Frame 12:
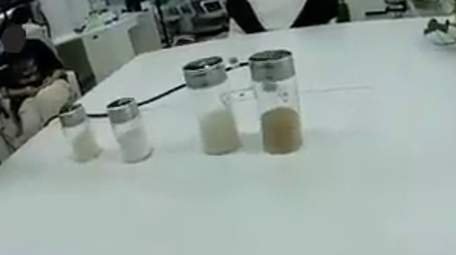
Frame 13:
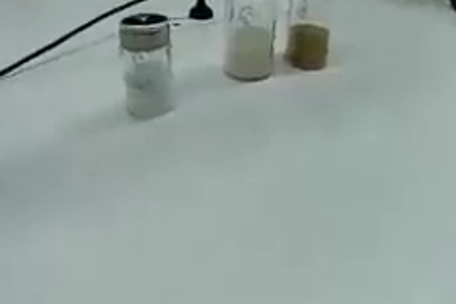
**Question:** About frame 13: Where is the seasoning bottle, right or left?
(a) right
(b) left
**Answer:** b

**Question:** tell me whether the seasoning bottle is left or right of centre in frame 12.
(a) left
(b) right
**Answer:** a

